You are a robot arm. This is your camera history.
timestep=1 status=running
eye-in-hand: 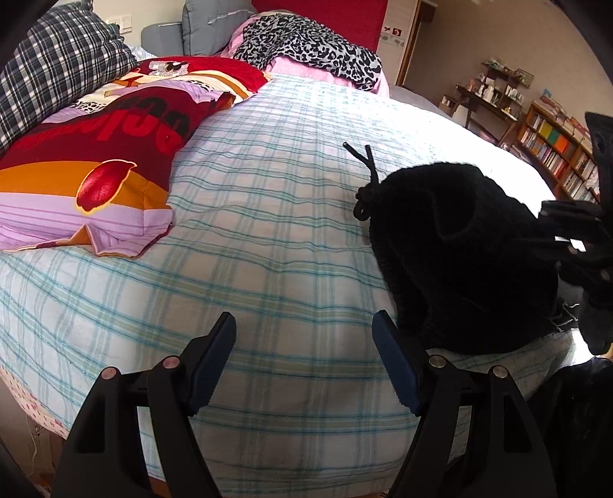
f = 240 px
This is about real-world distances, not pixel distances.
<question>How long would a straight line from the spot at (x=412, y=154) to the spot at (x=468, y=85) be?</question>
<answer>347.4 centimetres</answer>
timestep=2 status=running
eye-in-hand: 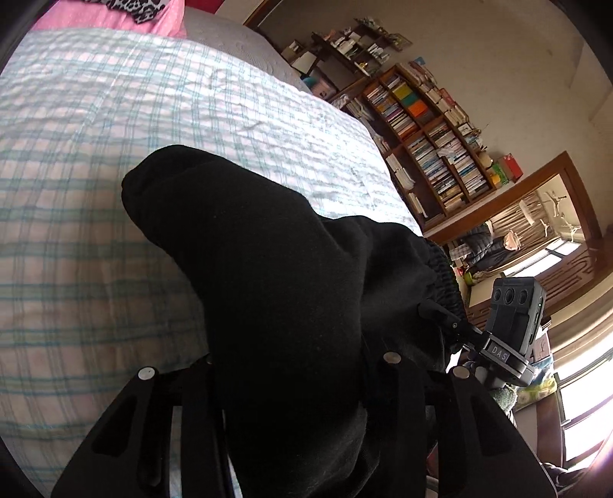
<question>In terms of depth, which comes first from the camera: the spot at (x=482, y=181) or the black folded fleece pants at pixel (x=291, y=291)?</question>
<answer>the black folded fleece pants at pixel (x=291, y=291)</answer>
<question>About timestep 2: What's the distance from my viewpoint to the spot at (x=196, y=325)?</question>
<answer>17.7 centimetres</answer>
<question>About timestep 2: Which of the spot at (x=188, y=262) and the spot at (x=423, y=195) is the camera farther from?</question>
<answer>the spot at (x=423, y=195)</answer>
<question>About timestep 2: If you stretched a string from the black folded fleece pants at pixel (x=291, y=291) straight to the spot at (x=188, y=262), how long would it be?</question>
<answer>4.7 centimetres</answer>
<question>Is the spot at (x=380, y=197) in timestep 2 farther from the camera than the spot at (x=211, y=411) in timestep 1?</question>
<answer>yes</answer>
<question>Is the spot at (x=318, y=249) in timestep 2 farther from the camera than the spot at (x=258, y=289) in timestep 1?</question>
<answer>no</answer>
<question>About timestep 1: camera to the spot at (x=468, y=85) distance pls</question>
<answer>207.2 centimetres</answer>
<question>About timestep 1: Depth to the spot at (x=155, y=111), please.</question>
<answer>16.6 centimetres</answer>
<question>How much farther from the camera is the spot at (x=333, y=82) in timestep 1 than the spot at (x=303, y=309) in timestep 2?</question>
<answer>75.4 centimetres</answer>
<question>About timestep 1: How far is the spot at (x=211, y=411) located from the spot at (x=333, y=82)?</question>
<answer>112.9 centimetres</answer>
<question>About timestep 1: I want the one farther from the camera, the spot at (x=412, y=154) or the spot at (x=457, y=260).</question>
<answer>the spot at (x=412, y=154)</answer>
